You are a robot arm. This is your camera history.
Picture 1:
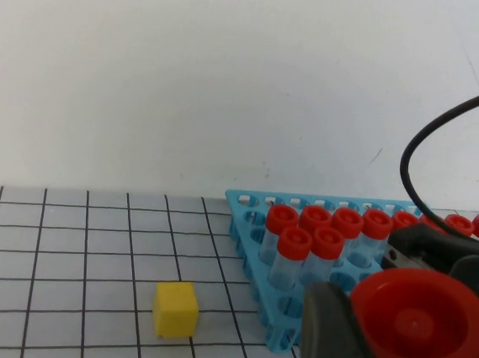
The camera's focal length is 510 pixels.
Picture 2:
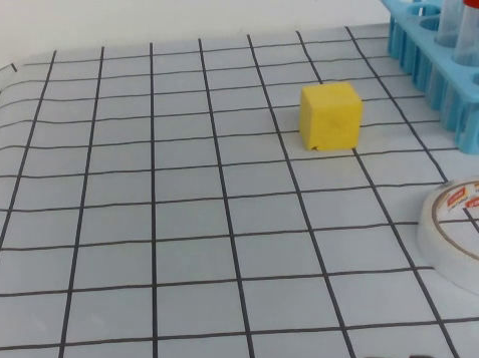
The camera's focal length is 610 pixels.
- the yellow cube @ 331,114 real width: 0.05 m
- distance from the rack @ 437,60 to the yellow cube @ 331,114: 0.09 m
